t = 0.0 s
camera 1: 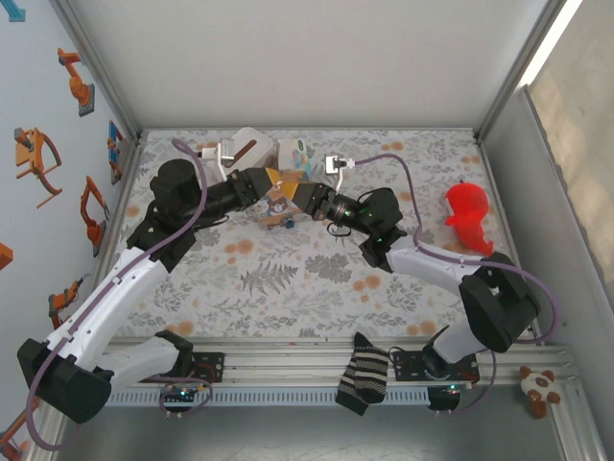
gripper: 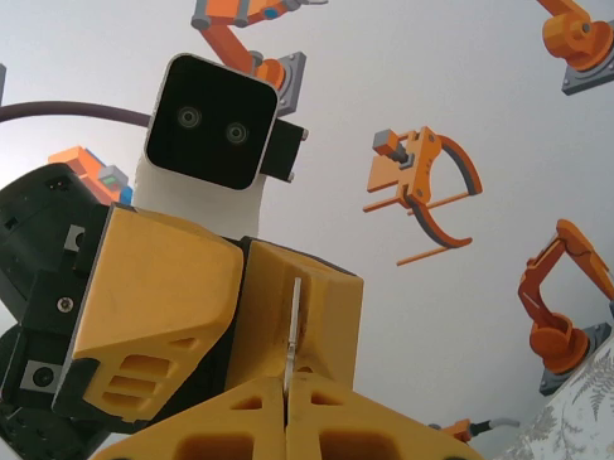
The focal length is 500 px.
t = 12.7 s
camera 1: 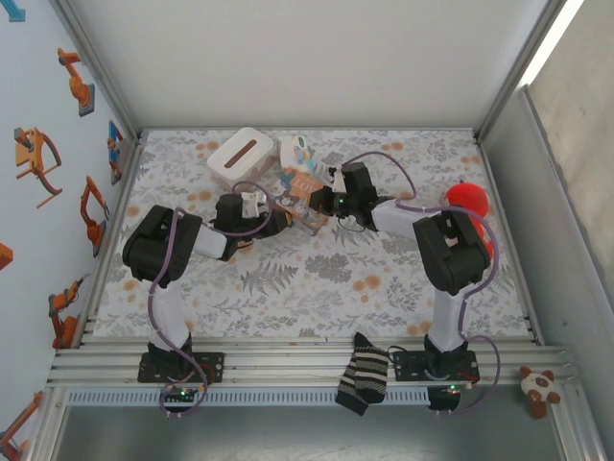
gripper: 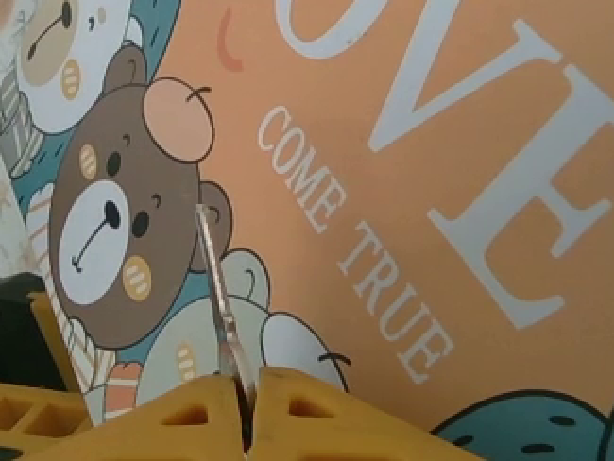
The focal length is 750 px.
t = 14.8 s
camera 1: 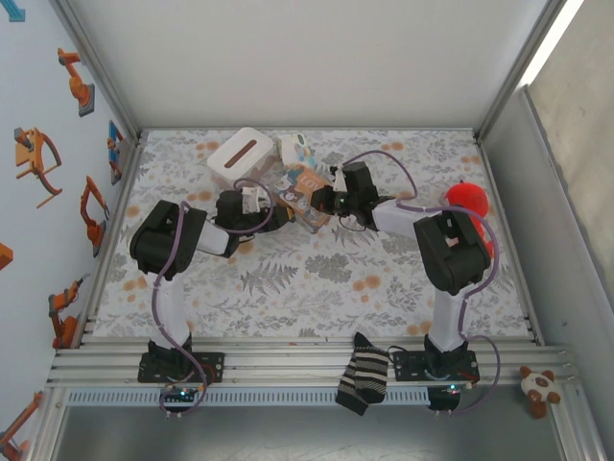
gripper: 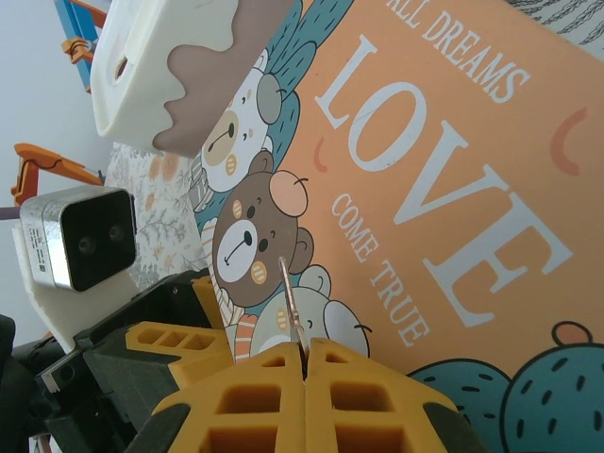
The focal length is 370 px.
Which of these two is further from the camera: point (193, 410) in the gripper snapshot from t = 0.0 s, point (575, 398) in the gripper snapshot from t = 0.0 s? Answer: point (575, 398) in the gripper snapshot from t = 0.0 s
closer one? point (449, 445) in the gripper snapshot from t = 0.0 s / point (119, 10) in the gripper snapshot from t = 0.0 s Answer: point (449, 445) in the gripper snapshot from t = 0.0 s
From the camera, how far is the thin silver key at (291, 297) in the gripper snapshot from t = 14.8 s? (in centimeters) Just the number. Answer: 10.9
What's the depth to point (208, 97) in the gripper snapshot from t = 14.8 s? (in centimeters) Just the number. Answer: 25.1
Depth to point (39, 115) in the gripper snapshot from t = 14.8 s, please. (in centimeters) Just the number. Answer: 55.4
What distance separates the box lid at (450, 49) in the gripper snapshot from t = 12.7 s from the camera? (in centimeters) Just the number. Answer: 9.1
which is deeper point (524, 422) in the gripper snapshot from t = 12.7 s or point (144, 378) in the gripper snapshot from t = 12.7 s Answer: point (144, 378) in the gripper snapshot from t = 12.7 s
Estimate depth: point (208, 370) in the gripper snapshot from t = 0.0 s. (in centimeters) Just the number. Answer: 16.1
